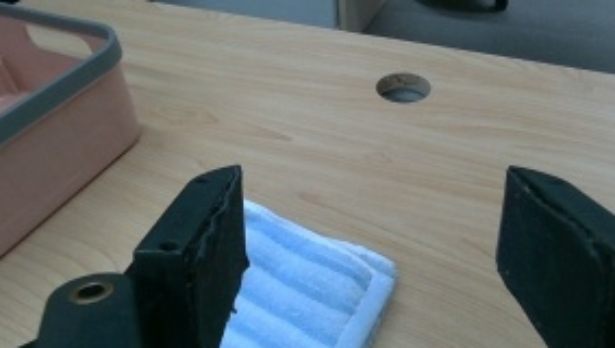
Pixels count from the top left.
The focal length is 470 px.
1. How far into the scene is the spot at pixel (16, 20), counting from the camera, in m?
0.415 metres
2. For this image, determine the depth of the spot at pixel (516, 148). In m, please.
0.353 metres
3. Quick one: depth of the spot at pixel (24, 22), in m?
0.409 metres
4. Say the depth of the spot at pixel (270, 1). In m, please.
1.590 metres
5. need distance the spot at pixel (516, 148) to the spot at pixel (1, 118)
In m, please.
0.346 metres
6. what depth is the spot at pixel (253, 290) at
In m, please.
0.263 metres
